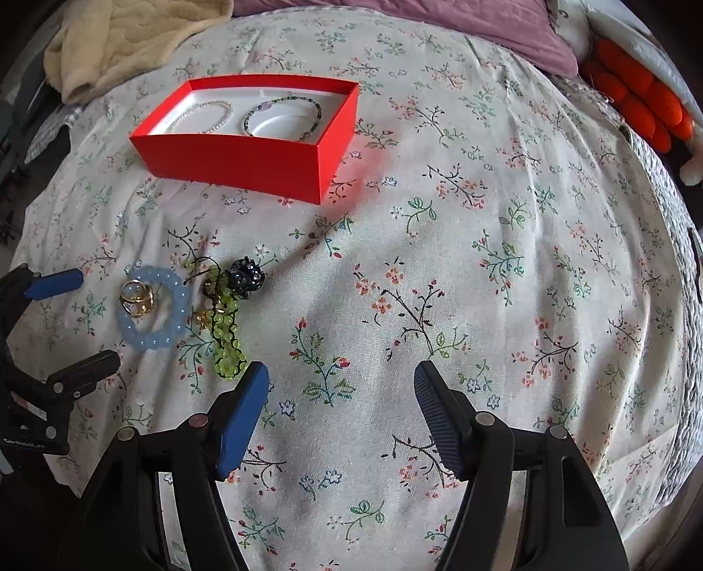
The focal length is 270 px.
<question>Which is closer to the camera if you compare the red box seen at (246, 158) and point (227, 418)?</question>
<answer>Point (227, 418), by the look of it.</answer>
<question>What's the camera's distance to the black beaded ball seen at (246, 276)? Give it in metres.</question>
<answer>It's 0.159 metres away.</answer>
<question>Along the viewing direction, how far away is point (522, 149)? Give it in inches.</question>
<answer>That's 8.2 inches.</answer>
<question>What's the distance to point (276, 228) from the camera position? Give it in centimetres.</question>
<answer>About 17.8 centimetres from the camera.</answer>
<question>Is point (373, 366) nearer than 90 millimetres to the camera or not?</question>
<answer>no</answer>
